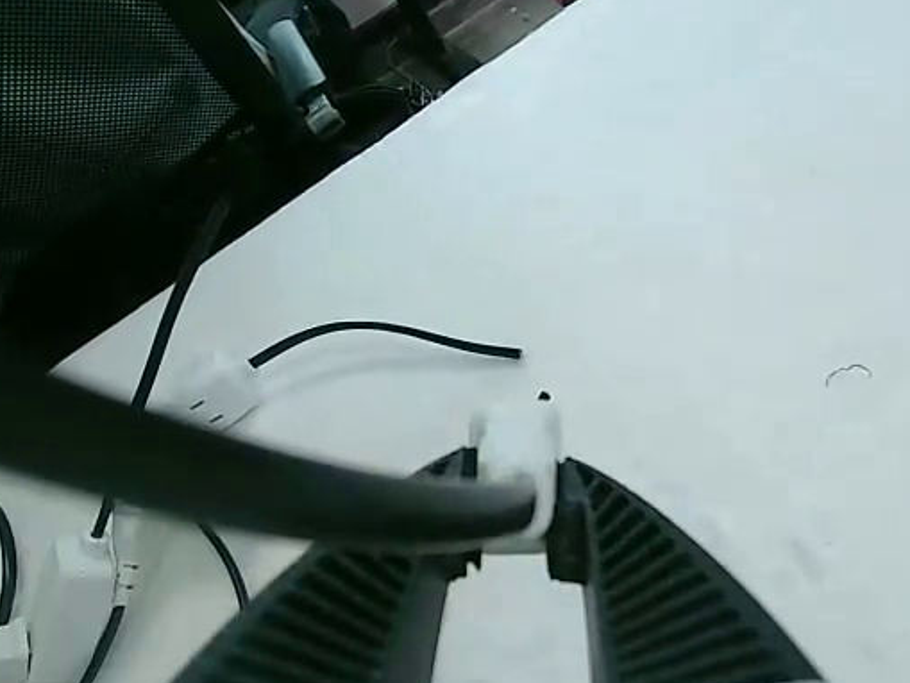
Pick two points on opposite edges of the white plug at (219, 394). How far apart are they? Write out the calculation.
True size ~ 2.9 cm
Edge pixels: (188, 375), (249, 412)
Apparent size = sqrt((249 - 188)**2 + (412 - 375)**2) = 71 px
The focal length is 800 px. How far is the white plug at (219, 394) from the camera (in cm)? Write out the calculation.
Distance = focal length * true size / apparent size = 800 * 2.9 / 71 = 32.7 cm
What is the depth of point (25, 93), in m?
0.531
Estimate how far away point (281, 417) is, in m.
0.350
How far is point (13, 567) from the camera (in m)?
0.356
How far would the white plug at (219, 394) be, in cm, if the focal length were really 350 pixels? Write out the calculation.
Distance = focal length * true size / apparent size = 350 * 2.9 / 71 = 14.3 cm
